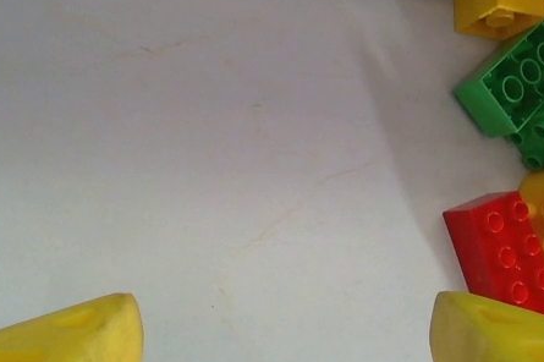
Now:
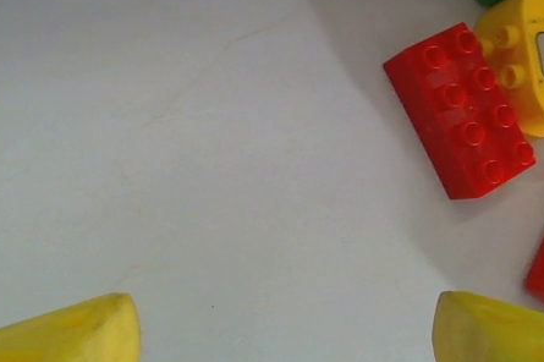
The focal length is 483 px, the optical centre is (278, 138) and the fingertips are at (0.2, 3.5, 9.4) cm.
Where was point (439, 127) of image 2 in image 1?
[489, 281]
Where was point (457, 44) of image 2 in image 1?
[513, 212]
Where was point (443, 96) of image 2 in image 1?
[498, 256]
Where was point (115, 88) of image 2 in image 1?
[223, 210]
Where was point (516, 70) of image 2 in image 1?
out of view
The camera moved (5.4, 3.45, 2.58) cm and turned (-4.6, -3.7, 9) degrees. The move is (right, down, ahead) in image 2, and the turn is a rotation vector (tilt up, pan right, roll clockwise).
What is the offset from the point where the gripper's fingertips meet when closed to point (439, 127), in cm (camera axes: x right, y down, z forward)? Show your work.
Same point in image 1: (489, 281)
Lens distortion: small
With the camera's turn undone = (489, 281) rotated by (4.6, 3.7, -9) degrees = (540, 206)
Parallax in x = 540 − 439 = 101 px
Pixels from centre = 540 − 278 = 262 px
Depth = (focal length × move right − pixels from centre × move ahead) ÷ parallax = (483 × 5.4 − 262 × 2.58) ÷ 101 = (2608.2 − 675.96) ÷ 101 = 1932.24 ÷ 101 = 19.1 cm
Right of the camera = (x − centre x) × depth ÷ focal length = (439 − 278) × 19.1 ÷ 483 = 6.4 cm
Down from the camera = (y − centre y) × depth ÷ focal length = (127 − 138) × 19.1 ÷ 483 = -0.4 cm
Offset = (right, down, depth) − fingertips = (6.4, -0.4, 19.1) − (0.2, 3.5, 9.4) = (6.2, -3.9, 9.7) cm
Is that point where the fingertips would close? no
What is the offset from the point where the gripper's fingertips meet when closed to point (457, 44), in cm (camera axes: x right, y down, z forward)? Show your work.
Same point in image 1: (513, 212)
Lens distortion: small
With the camera's turn undone = (513, 212) rotated by (4.6, 3.7, -9) degrees = (557, 134)
Parallax in x = 557 − 457 = 100 px
Pixels from centre = 557 − 278 = 279 px
Depth = (focal length × move right − pixels from centre × move ahead) ÷ parallax = (483 × 5.4 − 279 × 2.58) ÷ 100 = (2608.2 − 719.82) ÷ 100 = 1888.38 ÷ 100 = 18.9 cm
Right of the camera = (x − centre x) × depth ÷ focal length = (457 − 278) × 18.9 ÷ 483 = 7.0 cm
Down from the camera = (y − centre y) × depth ÷ focal length = (44 − 138) × 18.9 ÷ 483 = -3.7 cm
Offset = (right, down, depth) − fingertips = (7.0, -3.7, 18.9) − (0.2, 3.5, 9.4) = (6.8, -7.2, 9.5) cm
Is that point where the fingertips would close? no
